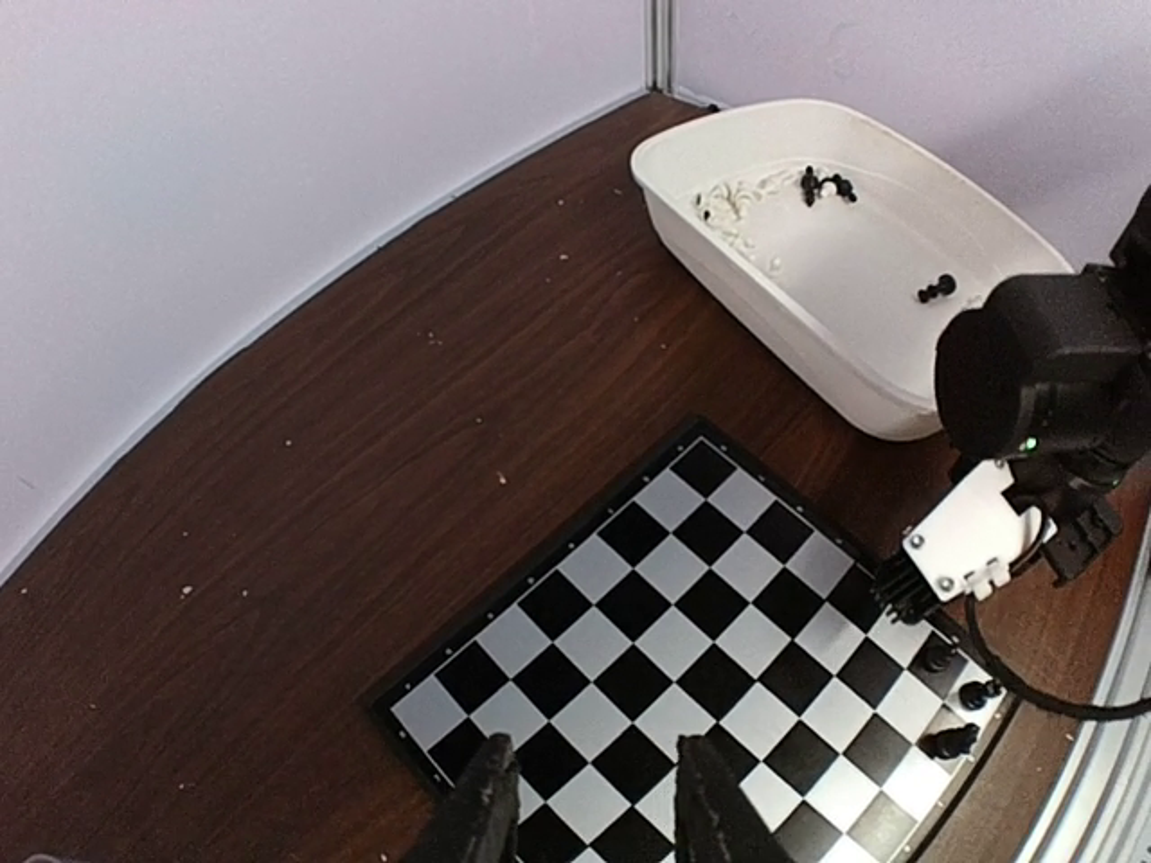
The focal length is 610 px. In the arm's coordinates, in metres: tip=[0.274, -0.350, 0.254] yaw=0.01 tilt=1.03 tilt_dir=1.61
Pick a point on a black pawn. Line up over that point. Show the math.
Black pawn: at (948, 745)
Where the gripper would land: (623, 797)
Offset right in the image ≈ 0.178 m
Offset up in the image ≈ 0.008 m
Image right, in the arm's axes = (cos(yaw), sin(yaw)) = (cos(0.01), sin(0.01)) = (1.000, 0.010)
Image up, in the arm's axes = (-sin(yaw), cos(yaw)) = (-0.010, 1.000)
Move = offset right × image right + offset up × image up = 0.178 × (1.000, 0.010) + 0.008 × (-0.010, 1.000) = (0.178, 0.010) m
Target = tip + move = (0.274, -0.350) + (0.178, 0.010) = (0.452, -0.340) m
Distance to move = √(0.178² + 0.010²) = 0.178 m
Lined up before moving (within 0.02 m)? 0.178 ≥ 0.02, so no
